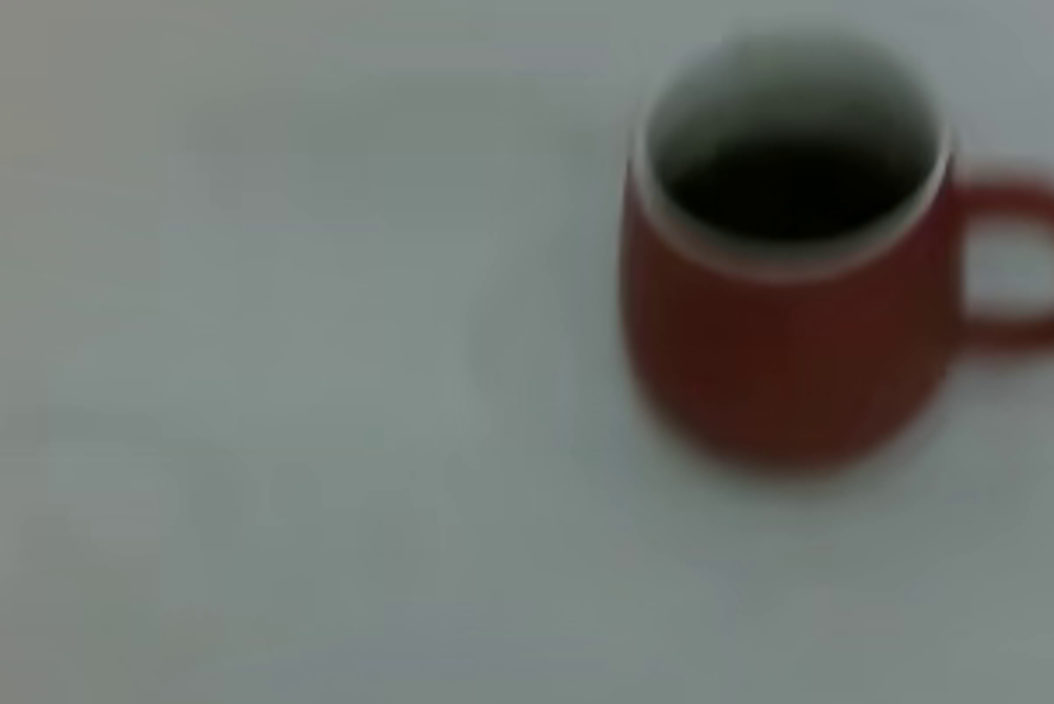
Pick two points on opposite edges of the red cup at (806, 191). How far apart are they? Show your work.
Real size ≈ 10.9 cm
Edges: (732, 42), (917, 412)
Size in the image = √((917 - 732)² + (412 - 42)²) = 414 px
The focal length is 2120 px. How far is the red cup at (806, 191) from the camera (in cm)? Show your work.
Depth = focal length · real size / size in the image = 2120 · 10.9 / 414 = 55.8 cm
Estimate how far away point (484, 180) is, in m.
0.663
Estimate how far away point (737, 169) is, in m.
0.573
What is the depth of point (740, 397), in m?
0.554
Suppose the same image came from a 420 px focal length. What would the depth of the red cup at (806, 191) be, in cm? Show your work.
Depth = focal length · real size / size in the image = 420 · 10.9 / 414 = 11.1 cm
